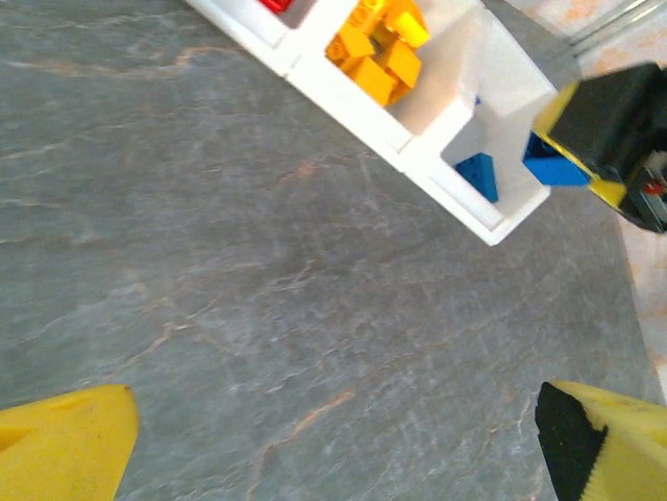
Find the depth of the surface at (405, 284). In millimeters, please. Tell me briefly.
The surface at (405, 284) sits 347 mm from the camera.
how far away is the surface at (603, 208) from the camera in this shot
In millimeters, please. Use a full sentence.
The z-distance from the camera to the surface at (603, 208) is 620 mm.
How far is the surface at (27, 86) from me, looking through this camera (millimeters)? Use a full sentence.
In this image, the depth of the surface at (27, 86) is roughly 223 mm.
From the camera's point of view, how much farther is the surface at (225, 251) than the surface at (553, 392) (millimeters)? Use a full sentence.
The camera's distance to the surface at (225, 251) is greater than its distance to the surface at (553, 392) by 179 mm.
